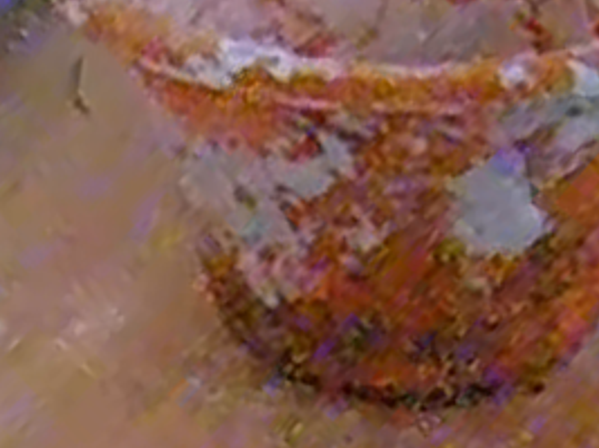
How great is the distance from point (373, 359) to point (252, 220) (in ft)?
0.235

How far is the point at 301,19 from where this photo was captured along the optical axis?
26.97 inches

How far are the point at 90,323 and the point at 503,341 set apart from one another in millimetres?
167

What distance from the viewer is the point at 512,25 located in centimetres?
70.5

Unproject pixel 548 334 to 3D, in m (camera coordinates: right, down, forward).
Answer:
(0.084, 0.037, 0.578)

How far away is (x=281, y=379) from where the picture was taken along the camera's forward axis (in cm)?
62.7

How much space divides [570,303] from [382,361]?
0.231 feet

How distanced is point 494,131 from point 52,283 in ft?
0.731

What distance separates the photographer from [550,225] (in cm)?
54.3

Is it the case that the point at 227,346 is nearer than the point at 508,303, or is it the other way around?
the point at 508,303

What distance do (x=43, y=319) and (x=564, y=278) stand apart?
20.9 cm

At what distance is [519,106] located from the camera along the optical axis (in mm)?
487

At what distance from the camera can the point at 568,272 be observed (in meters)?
0.561

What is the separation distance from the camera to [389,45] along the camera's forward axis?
2.322ft

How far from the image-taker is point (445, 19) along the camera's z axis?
703 mm

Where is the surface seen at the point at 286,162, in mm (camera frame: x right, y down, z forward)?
(-4, -19, 534)

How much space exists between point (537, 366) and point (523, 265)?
0.161ft

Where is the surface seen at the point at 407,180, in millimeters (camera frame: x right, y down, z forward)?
(33, -13, 525)

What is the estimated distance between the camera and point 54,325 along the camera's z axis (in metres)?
0.657
